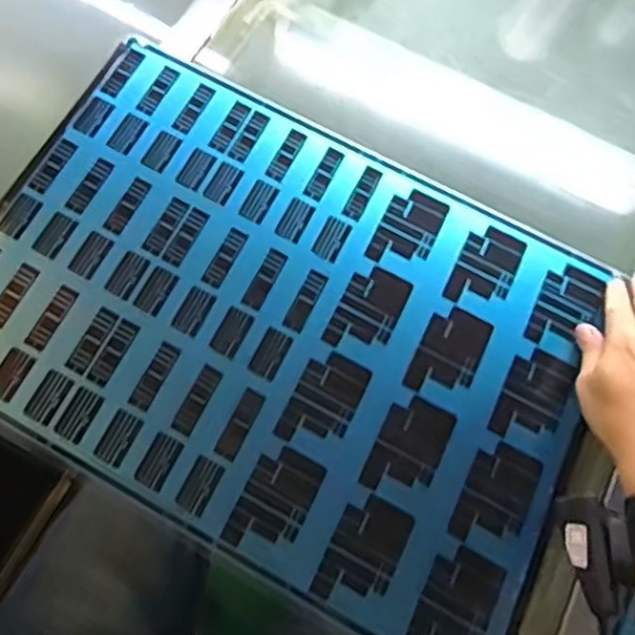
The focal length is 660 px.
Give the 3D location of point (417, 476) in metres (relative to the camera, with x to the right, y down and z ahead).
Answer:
(0.073, 0.115, 0.524)

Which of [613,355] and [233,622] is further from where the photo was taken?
[233,622]

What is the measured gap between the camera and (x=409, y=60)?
2.029ft

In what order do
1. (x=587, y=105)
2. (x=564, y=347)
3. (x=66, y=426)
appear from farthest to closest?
(x=587, y=105)
(x=564, y=347)
(x=66, y=426)

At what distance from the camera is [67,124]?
0.542 meters

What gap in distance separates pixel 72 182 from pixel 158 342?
0.156 metres

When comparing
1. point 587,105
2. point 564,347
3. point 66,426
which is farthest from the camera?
point 587,105

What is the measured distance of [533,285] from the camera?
57.0cm

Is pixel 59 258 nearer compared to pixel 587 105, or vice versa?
pixel 59 258

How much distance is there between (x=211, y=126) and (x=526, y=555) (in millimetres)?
418

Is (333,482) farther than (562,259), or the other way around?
(562,259)

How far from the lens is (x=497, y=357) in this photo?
0.552m

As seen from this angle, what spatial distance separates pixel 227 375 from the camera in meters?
0.519

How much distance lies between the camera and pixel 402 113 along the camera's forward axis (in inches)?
24.08

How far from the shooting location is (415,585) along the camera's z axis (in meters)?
0.505

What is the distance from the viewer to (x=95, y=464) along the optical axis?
1.613 feet

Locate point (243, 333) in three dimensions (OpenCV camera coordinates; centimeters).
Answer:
(-6.0, 1.1, 52.9)

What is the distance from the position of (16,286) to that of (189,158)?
177 mm

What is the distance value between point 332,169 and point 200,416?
237 mm

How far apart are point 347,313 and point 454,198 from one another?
0.142 meters

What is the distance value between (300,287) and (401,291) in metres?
0.084

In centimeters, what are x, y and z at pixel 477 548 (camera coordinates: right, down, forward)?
(11.3, 16.3, 51.7)

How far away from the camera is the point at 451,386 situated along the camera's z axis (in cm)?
54.2
